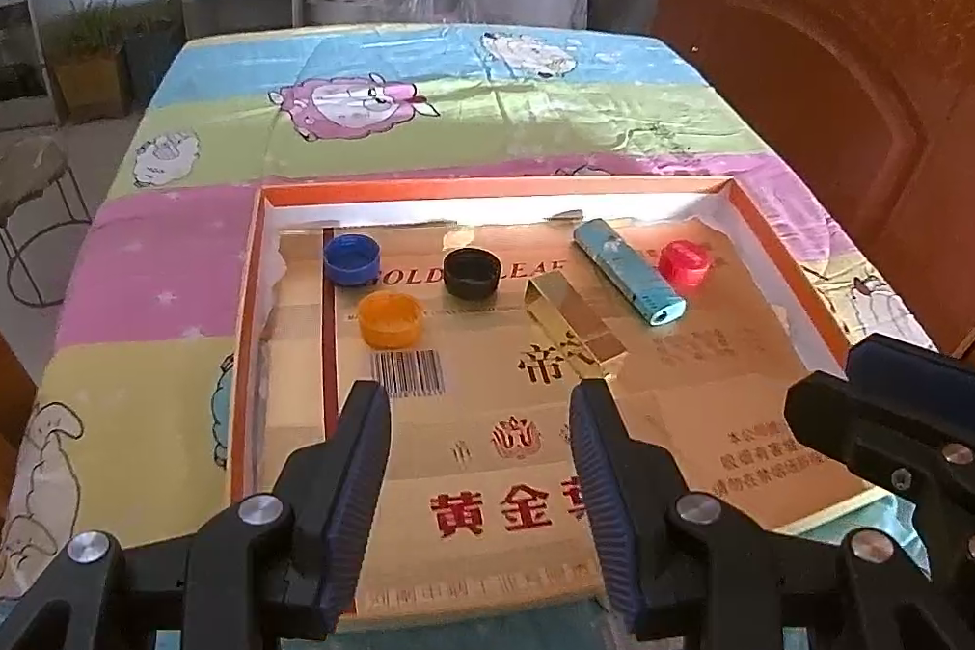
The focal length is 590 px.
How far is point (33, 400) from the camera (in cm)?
23.0
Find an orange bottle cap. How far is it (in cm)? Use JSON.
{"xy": [391, 319], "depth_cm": 27.4}
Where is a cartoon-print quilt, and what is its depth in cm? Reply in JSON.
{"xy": [122, 450], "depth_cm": 21.6}
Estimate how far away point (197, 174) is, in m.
0.372
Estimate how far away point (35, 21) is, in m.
1.307
